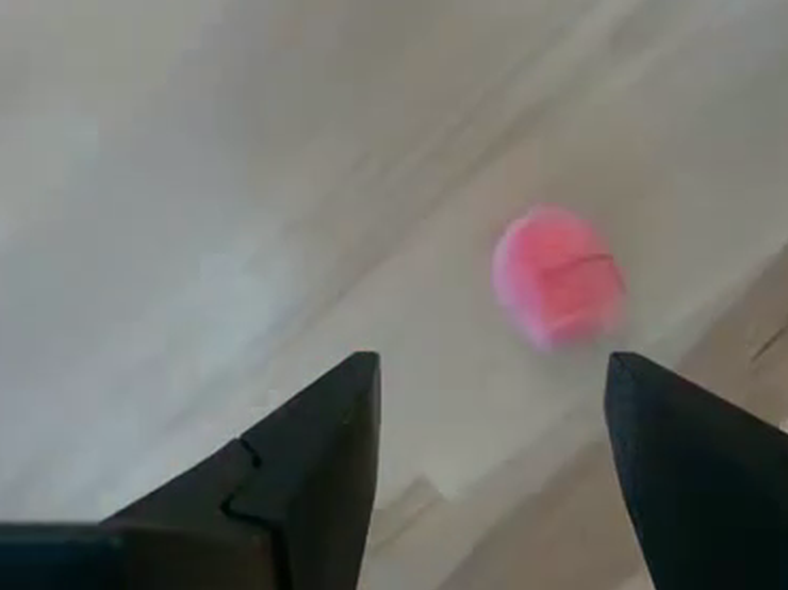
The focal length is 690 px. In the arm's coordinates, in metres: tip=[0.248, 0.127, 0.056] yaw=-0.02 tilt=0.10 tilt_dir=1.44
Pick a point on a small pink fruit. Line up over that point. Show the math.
Small pink fruit: pixel (556, 277)
Where the gripper would land: (478, 260)
Gap right in the image ≈ 0.020 m
Gap up in the image ≈ -0.003 m
Image right, in the arm's axes = (cos(yaw), sin(yaw)) = (cos(-0.02), sin(-0.02)) = (1.000, -0.020)
Image up, in the arm's axes = (-sin(yaw), cos(yaw)) = (0.020, 1.000)
Move = gap right * image right + gap up * image up = 0.020 * (1.000, -0.020) + (-0.003) * (0.020, 1.000) = (0.020, -0.003) m
New position = tip + move = (0.248, 0.127) + (0.020, -0.003) = (0.268, 0.124) m
Distance to move = sqrt(0.020^2 + (-0.003)^2) = 0.02022 m
Lined up already (within 0.02 m)? 0.02022 >= 0.02, so no
